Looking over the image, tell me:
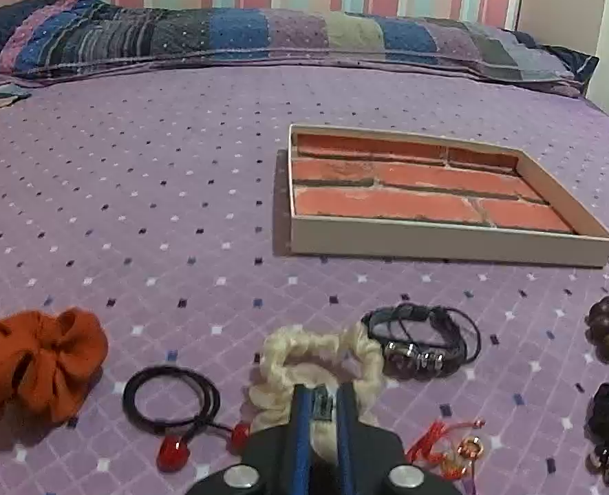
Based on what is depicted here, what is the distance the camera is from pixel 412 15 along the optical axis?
5.326ft

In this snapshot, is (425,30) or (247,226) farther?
(425,30)

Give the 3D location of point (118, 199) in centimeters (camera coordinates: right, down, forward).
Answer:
(-19.7, -5.4, 42.0)

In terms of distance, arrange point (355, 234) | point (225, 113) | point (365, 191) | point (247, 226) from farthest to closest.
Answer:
point (225, 113) > point (365, 191) > point (247, 226) > point (355, 234)

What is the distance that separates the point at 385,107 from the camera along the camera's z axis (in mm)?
750

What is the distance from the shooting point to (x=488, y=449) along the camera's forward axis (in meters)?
0.198

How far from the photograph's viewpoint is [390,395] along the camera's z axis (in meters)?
0.231

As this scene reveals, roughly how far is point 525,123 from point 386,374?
2.552 ft

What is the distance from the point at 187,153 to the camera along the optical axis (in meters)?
0.525

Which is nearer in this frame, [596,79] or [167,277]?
[167,277]

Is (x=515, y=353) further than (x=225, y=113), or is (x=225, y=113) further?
(x=225, y=113)

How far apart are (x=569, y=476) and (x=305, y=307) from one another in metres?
0.206

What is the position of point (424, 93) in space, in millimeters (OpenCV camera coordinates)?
(273, -361, 910)

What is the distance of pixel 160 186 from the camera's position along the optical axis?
44.7 cm

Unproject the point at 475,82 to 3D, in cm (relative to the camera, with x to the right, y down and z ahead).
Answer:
(50.2, -50.4, 113.1)

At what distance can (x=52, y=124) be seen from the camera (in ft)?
2.148

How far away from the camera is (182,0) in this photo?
1503 mm

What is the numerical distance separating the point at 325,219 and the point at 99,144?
423 mm

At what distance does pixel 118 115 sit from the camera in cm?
68.0

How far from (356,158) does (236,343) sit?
1.105ft

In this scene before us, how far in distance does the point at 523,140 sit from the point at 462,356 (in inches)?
23.64

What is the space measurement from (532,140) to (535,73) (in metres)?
0.736

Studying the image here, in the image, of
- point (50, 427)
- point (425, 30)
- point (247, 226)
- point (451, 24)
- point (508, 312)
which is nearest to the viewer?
point (50, 427)
